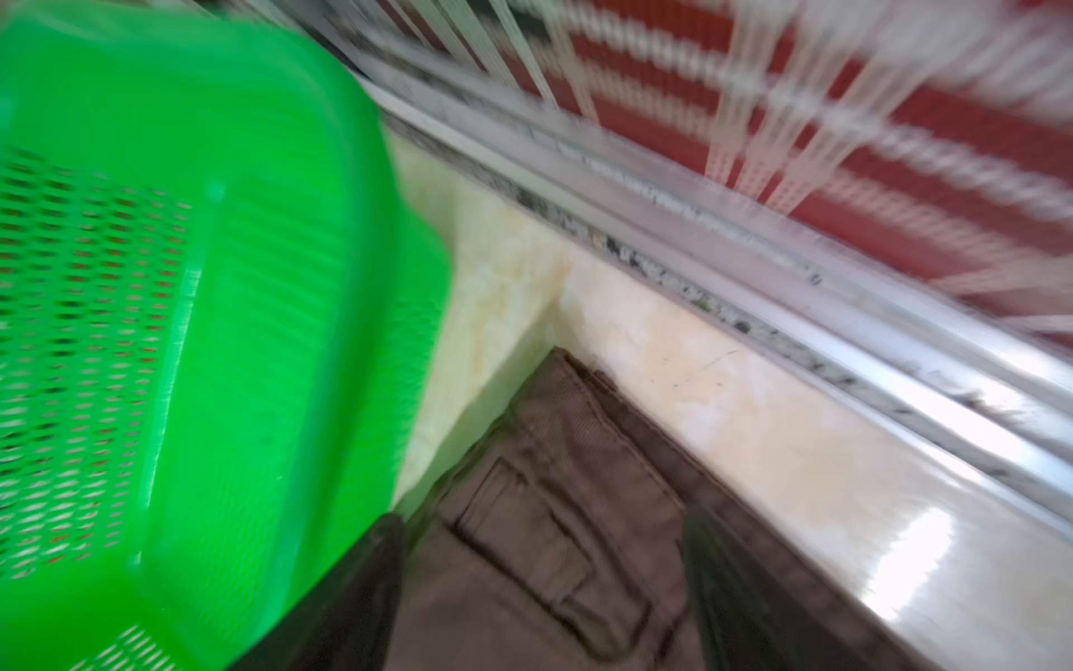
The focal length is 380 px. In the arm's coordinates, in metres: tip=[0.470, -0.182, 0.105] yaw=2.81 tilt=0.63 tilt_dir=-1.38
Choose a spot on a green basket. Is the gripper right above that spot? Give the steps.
Green basket: at (225, 278)
Spot straight below the gripper: (596, 471)
Gap right in the picture ≈ -0.251 m
Gap up in the picture ≈ 0.092 m
Picture right, in the arm's axes = (cos(yaw), sin(yaw)) = (cos(2.81), sin(2.81)) = (-0.946, 0.326)
Picture up, in the arm's axes = (-sin(yaw), cos(yaw)) = (-0.326, -0.946)
Move = gap right × picture right + gap up × picture up = -0.251 × (-0.946, 0.326) + 0.092 × (-0.326, -0.946) = (0.207, -0.169) m
New position = tip + move = (0.470, -0.182) + (0.207, -0.169) = (0.677, -0.351) m
Length of the move = √(0.207² + (-0.169)²) = 0.267 m
Lined up (within 0.02 m)? 0.267 ≥ 0.02, so no
